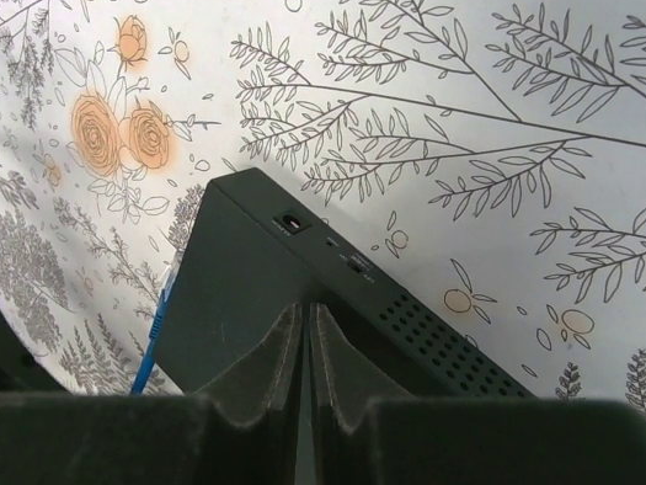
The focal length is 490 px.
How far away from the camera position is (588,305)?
13.2 centimetres

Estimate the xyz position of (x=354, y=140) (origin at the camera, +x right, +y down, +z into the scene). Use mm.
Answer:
(10, -32, 156)

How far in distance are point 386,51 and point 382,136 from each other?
0.024 meters

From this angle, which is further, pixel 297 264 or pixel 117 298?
pixel 117 298

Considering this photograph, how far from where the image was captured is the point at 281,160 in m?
0.174

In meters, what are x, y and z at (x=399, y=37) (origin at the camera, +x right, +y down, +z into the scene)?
(0.022, -0.058, 0.139)

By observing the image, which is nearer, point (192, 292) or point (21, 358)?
point (192, 292)

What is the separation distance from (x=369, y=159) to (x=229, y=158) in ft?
0.200

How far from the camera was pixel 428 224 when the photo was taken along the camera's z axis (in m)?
0.150

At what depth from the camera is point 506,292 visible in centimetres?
14.3

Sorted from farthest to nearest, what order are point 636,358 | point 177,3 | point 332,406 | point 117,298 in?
point 117,298
point 177,3
point 636,358
point 332,406

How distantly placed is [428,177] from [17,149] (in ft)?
0.823

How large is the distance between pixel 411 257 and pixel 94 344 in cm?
23.0

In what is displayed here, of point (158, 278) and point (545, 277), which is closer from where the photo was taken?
point (545, 277)

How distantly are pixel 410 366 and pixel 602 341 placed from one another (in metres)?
0.053

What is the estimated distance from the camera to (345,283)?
14.9cm

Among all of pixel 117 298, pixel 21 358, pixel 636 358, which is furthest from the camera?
pixel 117 298

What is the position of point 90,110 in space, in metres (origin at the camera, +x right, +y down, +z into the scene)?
(-0.111, -0.063, 0.228)

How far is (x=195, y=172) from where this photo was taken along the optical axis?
20.1cm

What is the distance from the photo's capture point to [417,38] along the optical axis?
136 millimetres

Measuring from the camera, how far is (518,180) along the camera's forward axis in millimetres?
132

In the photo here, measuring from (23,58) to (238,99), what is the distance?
149 millimetres

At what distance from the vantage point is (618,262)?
0.410 feet
